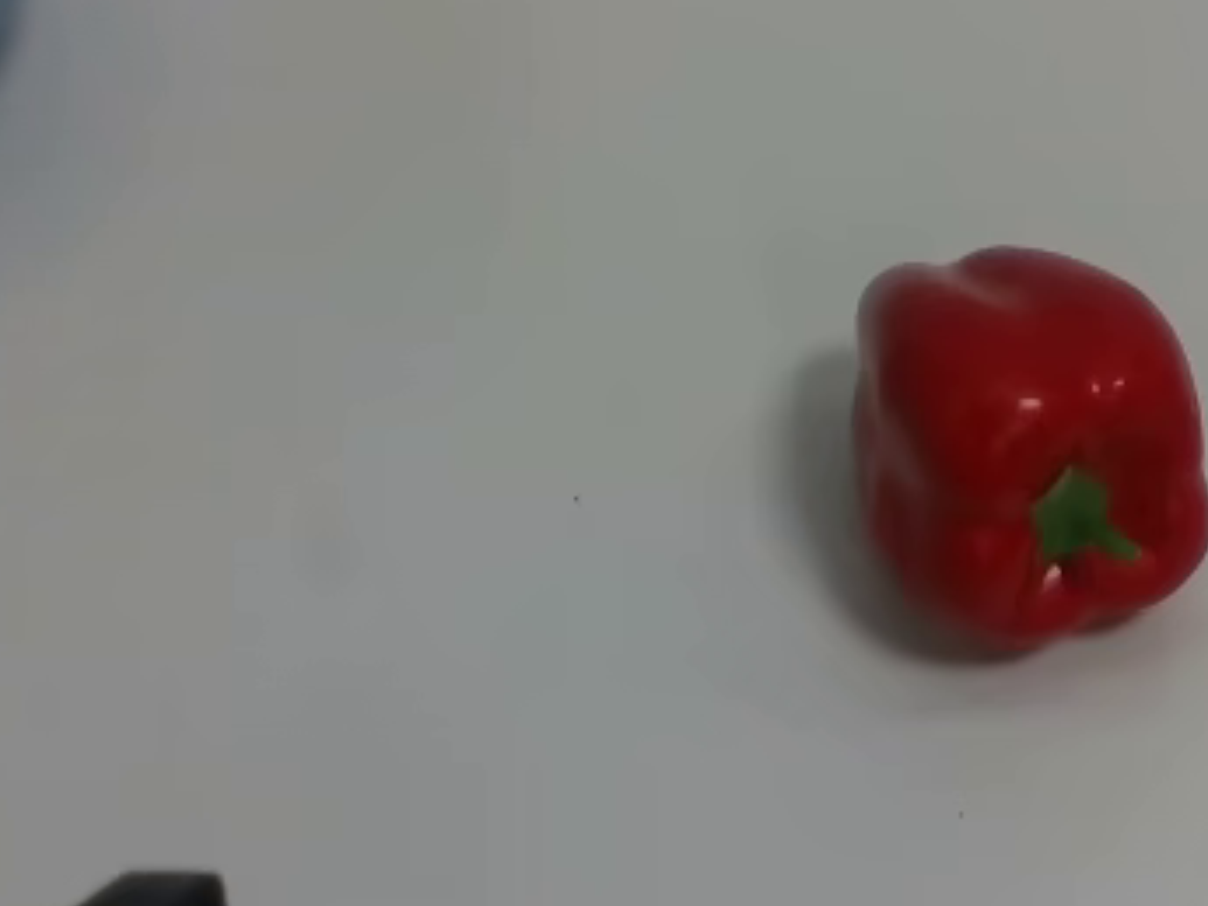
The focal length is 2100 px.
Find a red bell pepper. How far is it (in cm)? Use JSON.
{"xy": [1031, 480], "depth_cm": 43.5}
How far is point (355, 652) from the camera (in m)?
0.466
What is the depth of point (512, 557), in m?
0.483
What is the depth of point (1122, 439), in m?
0.438
